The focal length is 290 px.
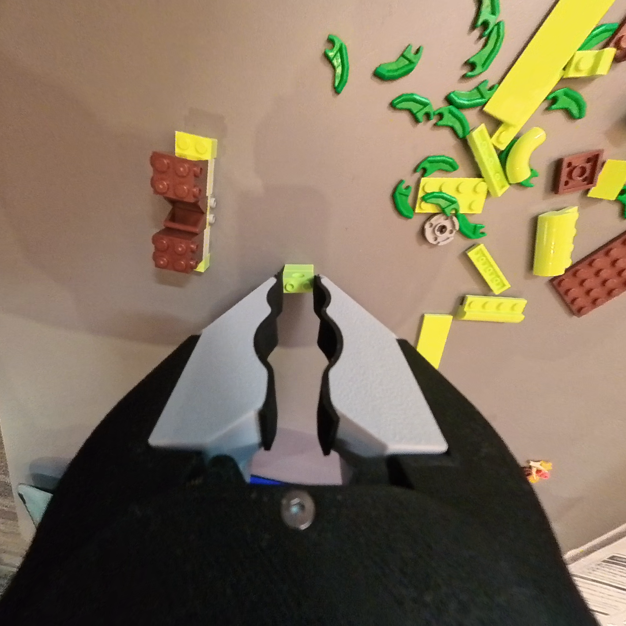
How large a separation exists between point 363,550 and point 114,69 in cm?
18.5

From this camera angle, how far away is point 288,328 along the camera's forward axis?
0.608ft

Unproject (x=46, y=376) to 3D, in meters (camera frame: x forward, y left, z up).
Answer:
(0.203, 0.192, -0.045)

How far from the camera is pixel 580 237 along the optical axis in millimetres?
159

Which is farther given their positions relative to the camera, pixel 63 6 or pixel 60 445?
pixel 60 445

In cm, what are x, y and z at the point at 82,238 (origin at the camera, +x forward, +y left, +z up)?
(15.5, 12.8, 4.2)

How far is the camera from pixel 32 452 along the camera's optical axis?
245mm

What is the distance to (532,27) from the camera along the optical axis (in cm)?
11.7

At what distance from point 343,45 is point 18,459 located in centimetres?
38.5

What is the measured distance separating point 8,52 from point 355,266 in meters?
0.183

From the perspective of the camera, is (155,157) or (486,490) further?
(155,157)

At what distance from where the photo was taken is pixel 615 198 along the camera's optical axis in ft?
0.480

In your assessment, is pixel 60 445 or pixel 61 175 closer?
pixel 61 175

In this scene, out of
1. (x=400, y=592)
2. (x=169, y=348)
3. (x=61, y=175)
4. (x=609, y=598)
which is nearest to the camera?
(x=400, y=592)

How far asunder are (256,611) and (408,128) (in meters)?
0.163

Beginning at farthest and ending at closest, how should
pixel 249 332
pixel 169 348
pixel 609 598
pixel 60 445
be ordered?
pixel 609 598 → pixel 60 445 → pixel 169 348 → pixel 249 332

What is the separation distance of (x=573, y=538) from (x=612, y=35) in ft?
1.292

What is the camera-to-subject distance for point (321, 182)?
144 millimetres

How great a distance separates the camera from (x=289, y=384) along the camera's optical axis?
208mm

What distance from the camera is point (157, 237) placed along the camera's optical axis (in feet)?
0.409

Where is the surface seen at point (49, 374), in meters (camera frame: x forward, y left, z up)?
(0.202, 0.189, -0.044)

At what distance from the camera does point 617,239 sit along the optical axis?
15.7 cm

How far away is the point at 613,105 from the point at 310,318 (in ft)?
0.550
